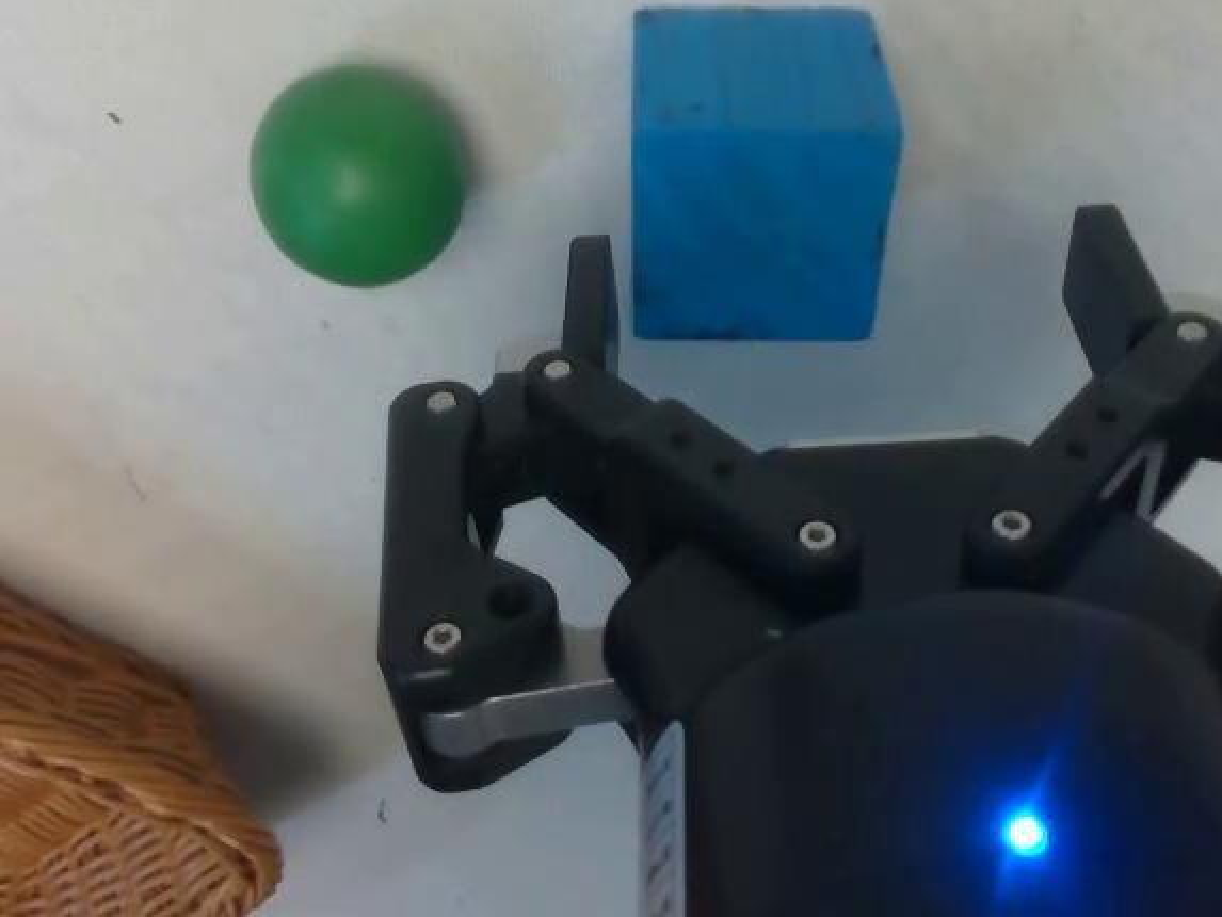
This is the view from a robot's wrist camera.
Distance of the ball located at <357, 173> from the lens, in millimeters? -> ~248 millimeters
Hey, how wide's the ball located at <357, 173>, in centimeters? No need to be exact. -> ~4 centimeters
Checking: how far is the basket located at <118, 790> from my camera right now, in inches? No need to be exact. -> ~14 inches
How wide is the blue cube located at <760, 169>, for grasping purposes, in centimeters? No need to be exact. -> ~5 centimeters
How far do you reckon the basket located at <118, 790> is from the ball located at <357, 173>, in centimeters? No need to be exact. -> ~20 centimeters
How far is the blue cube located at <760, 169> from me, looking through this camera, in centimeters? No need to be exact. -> ~24 centimeters
